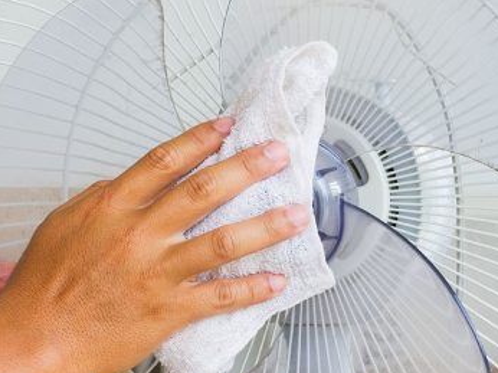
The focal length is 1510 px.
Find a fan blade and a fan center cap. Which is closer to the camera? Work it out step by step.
Fan blade: at (69, 113), depth ≈ 96.1 cm
Fan center cap: at (331, 196), depth ≈ 86.4 cm
Comparison: 86.4 < 96.1
Closer to the camera: fan center cap
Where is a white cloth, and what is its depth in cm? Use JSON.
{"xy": [294, 258], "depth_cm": 80.9}
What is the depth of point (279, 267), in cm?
81.3
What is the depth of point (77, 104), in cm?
96.0
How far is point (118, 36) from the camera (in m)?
0.951
